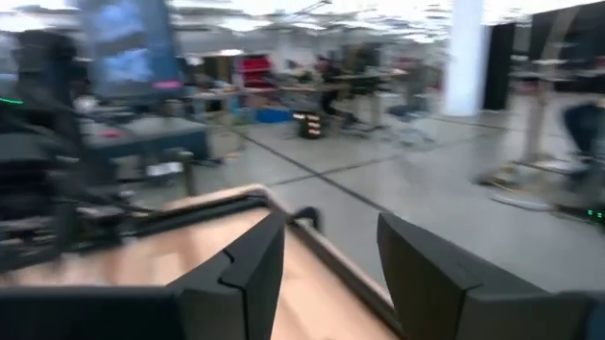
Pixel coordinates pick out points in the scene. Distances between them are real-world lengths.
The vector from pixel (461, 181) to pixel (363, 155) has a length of 1.33 meters.
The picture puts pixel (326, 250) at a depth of 0.56 meters.
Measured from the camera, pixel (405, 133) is 4.89 meters away.
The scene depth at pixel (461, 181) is 3.07 meters.
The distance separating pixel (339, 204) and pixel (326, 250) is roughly 2.22 meters.
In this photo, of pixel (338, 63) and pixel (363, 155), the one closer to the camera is pixel (363, 155).
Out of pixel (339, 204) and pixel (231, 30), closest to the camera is pixel (339, 204).
